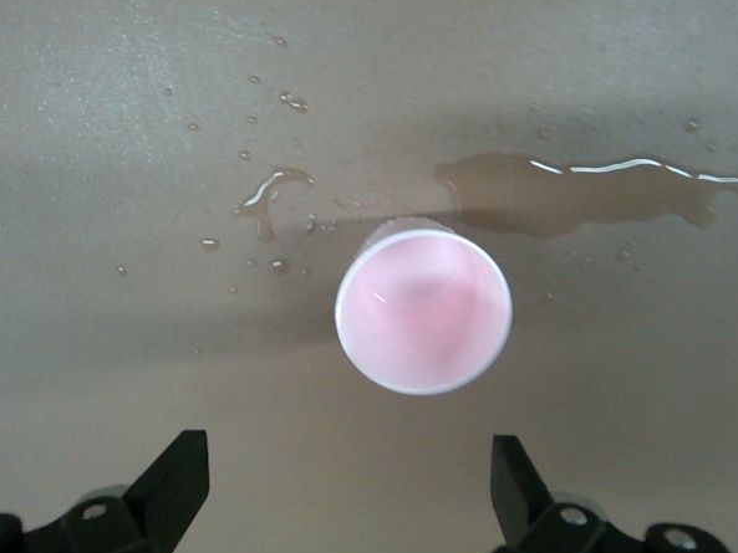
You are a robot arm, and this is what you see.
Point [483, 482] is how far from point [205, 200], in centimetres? My estimate is 26.9cm.
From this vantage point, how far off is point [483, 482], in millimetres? 344mm.
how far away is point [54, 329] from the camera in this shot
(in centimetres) Around 30.8cm.
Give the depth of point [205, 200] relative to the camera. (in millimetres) 281mm, roughly.
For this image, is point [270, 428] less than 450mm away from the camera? yes
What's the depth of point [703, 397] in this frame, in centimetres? That's 32.0cm.
